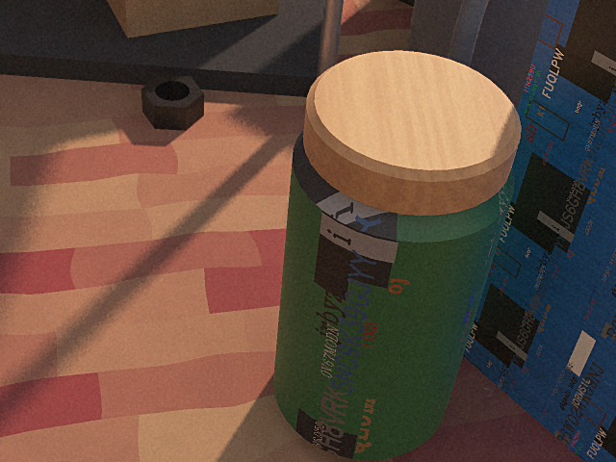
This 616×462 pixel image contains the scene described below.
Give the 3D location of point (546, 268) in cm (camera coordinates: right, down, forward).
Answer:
(7.6, 1.2, 28.5)

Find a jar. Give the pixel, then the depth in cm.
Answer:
(388, 246), 23.0 cm

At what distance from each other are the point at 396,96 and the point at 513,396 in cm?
13.8

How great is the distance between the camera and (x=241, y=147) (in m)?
0.42

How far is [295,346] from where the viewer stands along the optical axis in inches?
10.94

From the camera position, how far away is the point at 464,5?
0.37m

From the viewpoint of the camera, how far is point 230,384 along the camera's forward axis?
32.2 cm

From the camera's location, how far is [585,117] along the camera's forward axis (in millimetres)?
249

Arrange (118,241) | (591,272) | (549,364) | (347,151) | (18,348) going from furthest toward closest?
1. (118,241)
2. (18,348)
3. (549,364)
4. (591,272)
5. (347,151)

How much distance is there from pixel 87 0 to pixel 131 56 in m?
0.06

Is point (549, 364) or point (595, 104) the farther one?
point (549, 364)

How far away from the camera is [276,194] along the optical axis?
399 millimetres

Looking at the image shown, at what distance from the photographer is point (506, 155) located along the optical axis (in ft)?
0.74

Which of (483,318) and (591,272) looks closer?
(591,272)

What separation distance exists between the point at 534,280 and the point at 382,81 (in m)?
0.09

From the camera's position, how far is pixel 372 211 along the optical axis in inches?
9.02

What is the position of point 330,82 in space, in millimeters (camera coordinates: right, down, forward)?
(6, -40, 242)

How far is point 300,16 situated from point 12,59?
15.2 cm
